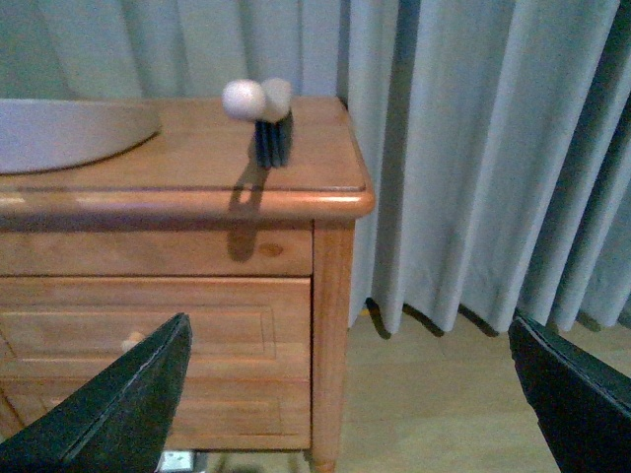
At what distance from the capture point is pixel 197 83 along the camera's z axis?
2.127 feet

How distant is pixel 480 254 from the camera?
2.689ft

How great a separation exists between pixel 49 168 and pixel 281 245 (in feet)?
0.743

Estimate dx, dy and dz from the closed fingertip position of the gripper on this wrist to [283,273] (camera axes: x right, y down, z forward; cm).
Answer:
(-3.9, 0.9, 28.0)

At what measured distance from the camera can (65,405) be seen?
0.068m

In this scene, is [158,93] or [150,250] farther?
[158,93]

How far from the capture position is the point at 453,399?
2.605 ft

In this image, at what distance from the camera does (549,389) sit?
8.5cm

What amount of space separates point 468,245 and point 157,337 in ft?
2.461

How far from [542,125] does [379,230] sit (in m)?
0.342

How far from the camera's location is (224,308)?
0.403m

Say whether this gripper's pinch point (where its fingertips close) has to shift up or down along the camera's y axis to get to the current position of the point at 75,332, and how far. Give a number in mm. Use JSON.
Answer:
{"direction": "down", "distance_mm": 77}

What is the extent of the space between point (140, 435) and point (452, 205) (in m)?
0.755

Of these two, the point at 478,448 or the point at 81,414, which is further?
the point at 478,448

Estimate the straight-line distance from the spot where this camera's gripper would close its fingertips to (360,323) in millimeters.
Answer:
934

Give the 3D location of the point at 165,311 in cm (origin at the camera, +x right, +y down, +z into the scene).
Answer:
(-15.5, 7.3, 40.4)

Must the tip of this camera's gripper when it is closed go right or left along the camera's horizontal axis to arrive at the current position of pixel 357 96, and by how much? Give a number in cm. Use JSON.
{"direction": "right", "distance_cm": 5.8}

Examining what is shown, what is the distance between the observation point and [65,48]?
62.2cm

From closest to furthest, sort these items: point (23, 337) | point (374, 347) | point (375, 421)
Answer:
point (23, 337)
point (375, 421)
point (374, 347)

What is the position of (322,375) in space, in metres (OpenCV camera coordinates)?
(0.008, 0.158, 0.460)

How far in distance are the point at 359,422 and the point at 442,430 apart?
6.04 inches

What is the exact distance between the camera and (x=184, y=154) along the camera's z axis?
1.327ft

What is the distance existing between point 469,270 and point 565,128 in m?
0.331

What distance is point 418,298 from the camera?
875mm

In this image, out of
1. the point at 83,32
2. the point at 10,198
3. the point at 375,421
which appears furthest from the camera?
the point at 375,421

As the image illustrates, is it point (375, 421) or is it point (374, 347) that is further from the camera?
point (374, 347)

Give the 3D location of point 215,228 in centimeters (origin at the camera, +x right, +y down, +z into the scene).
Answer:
(-8.9, -1.2, 34.9)
